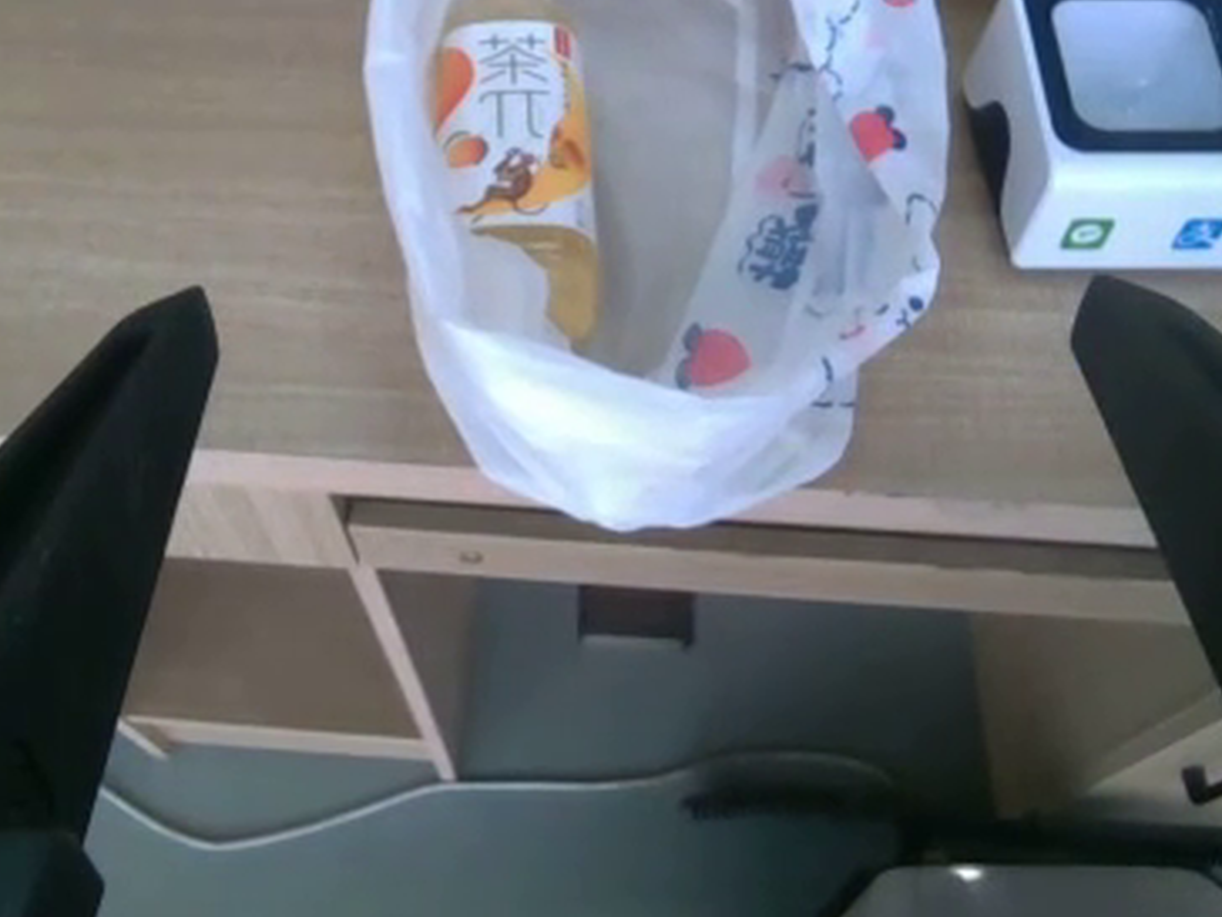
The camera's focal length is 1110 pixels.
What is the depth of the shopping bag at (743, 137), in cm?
41.0
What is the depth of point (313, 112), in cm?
51.1
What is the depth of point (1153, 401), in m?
0.114
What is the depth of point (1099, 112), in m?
0.433
